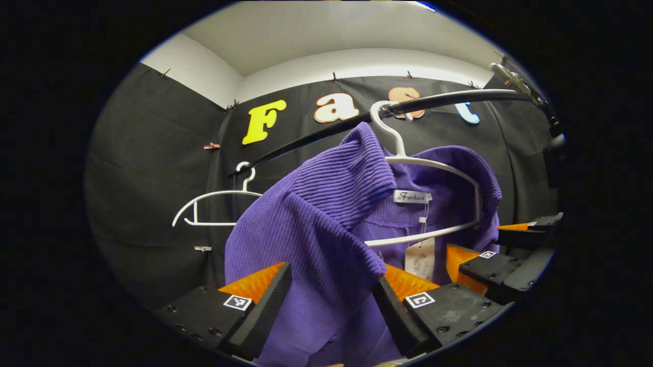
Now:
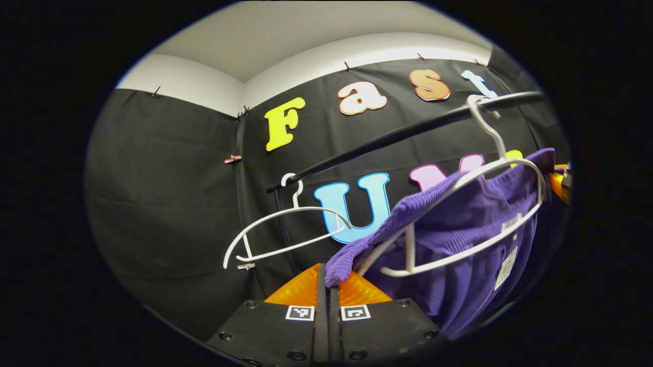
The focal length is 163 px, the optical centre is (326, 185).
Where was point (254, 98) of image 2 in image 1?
[247, 93]
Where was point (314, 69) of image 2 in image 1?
[309, 75]
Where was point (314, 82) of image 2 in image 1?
[300, 88]
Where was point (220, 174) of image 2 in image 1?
[197, 158]
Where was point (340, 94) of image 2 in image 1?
[318, 102]
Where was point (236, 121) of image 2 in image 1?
[224, 112]
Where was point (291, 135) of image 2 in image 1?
[265, 133]
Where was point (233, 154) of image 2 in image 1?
[213, 142]
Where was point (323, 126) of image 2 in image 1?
[295, 129]
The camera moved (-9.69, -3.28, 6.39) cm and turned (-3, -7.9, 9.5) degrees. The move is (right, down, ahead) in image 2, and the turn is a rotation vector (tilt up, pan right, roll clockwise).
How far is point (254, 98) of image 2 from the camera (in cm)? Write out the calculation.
In image 1: (247, 93)
Lens distortion: too large to triangulate
Depth ~ 152.9 cm
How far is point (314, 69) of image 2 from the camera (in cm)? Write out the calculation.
In image 1: (309, 75)
Lens distortion: too large to triangulate
Depth ~ 127.0 cm
